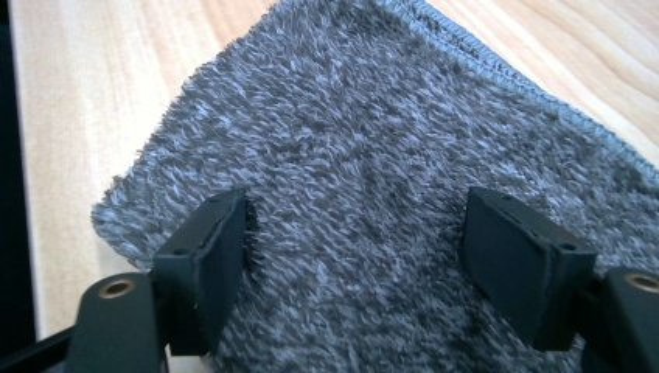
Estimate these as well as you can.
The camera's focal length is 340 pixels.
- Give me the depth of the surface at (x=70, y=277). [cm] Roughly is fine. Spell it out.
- eleven centimetres
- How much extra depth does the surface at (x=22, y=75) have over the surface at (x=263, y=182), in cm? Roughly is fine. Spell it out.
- four centimetres
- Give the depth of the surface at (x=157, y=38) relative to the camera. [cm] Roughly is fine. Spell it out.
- fifteen centimetres
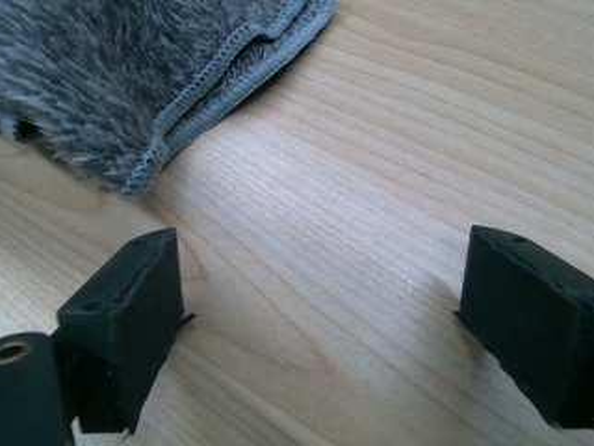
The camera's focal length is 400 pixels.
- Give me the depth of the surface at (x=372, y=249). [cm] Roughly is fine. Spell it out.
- eleven centimetres
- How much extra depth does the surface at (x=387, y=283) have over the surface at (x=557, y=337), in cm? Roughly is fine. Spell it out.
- five centimetres
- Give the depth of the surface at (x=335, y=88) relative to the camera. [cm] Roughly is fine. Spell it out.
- fifteen centimetres
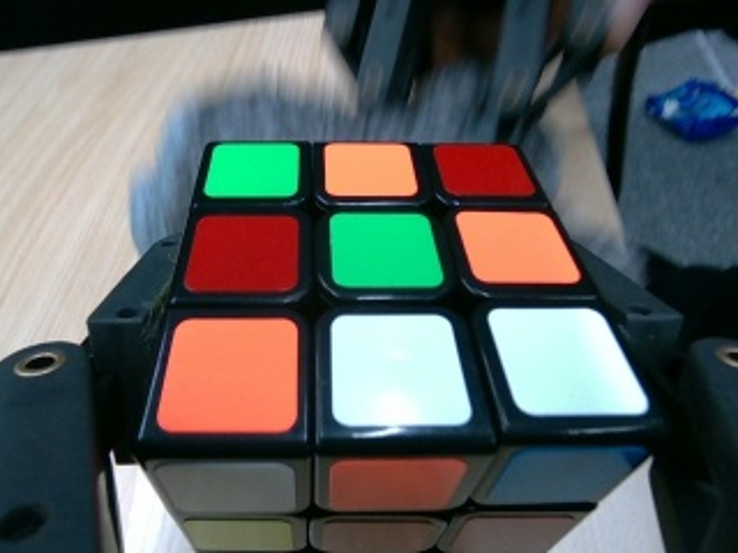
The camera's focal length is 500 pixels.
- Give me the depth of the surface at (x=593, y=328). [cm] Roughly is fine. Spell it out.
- seven centimetres
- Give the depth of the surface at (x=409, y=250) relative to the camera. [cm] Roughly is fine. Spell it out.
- eight centimetres
